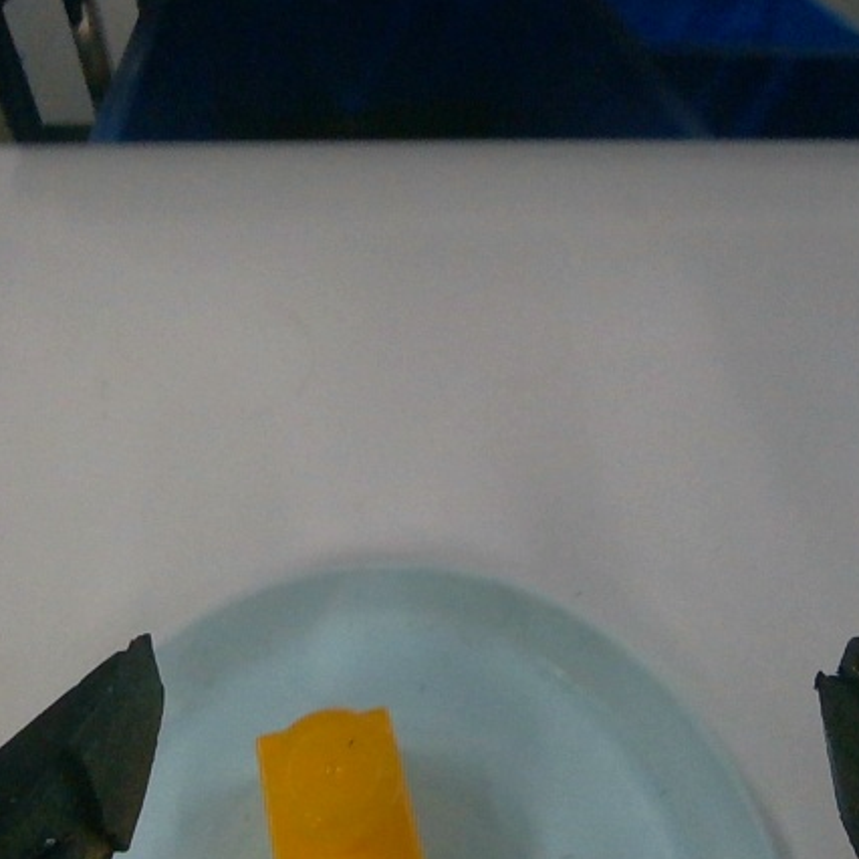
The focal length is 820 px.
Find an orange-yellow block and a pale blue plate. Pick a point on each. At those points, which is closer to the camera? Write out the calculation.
Orange-yellow block: at (351, 831), depth ≈ 15.5 cm
Pale blue plate: at (603, 702), depth ≈ 22.2 cm
Compare the depths: 15.5 < 22.2
Closer: orange-yellow block
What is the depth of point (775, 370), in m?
0.308
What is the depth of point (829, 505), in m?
0.275
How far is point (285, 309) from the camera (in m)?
0.308
